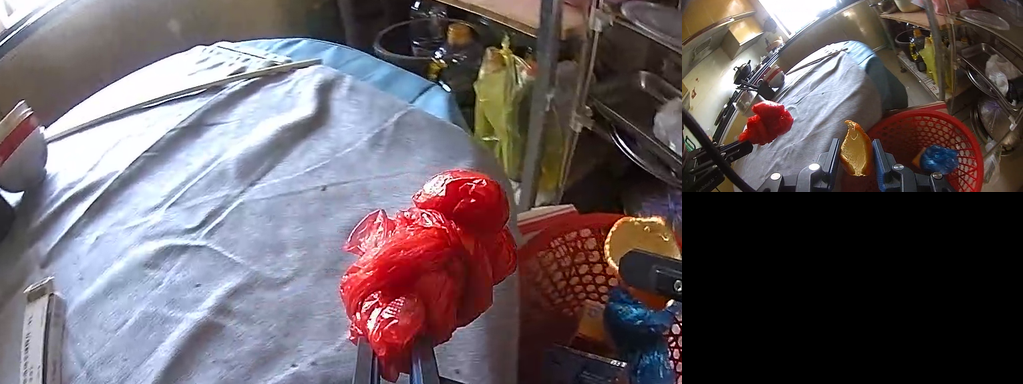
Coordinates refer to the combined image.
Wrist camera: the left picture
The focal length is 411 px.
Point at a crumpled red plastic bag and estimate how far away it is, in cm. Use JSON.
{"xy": [429, 260], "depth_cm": 12.8}
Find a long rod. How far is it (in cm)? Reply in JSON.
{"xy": [256, 73], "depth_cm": 47.2}
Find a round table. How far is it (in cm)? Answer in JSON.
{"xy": [229, 212], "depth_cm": 33.0}
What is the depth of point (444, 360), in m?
0.228
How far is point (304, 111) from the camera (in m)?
0.398
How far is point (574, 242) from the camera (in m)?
0.355
